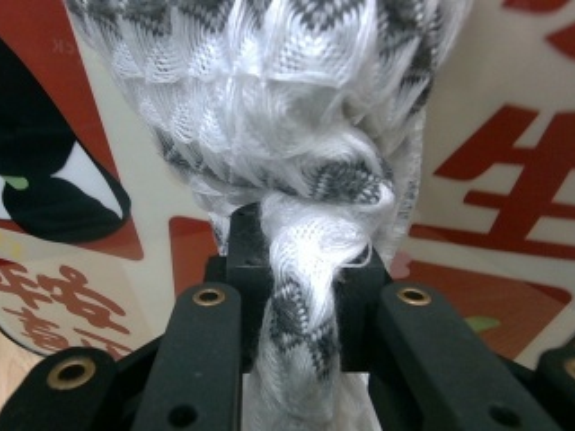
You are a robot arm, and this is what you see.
What's the camera depth reading for the spot at pixel (279, 88)?
About 2.5 inches.

how far away is the panda board at (525, 180) from the camera in this shot
About 3.8 inches.

Which lies at the greater depth: the spot at pixel (489, 36) or the spot at pixel (574, 261)?
The spot at pixel (574, 261).

Which is the more distant of the spot at pixel (0, 212) and the spot at pixel (60, 158)?
The spot at pixel (0, 212).

